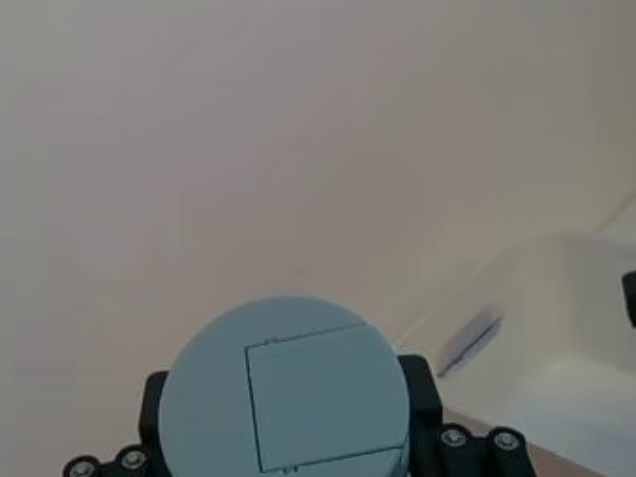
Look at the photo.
How far apart are the point at 556,154 and the point at 280,429 in real space, point to point?
[1] 23.5 inches
[2] 14.0 inches
[3] 8.4 inches
Answer: [1] 23.5 inches
what depth is the point at 582,141 at
[1] 28.6 inches
[2] 103.1 inches
[3] 67.3 inches
[4] 43.9 inches
Answer: [1] 28.6 inches
So how far is the point at 261,365 from the point at 282,393? In inches, please.
Answer: 0.3 inches
how far apart the point at 582,141 and the point at 496,29
[1] 2.6 inches
[2] 7.1 inches
[3] 4.3 inches
Answer: [2] 7.1 inches
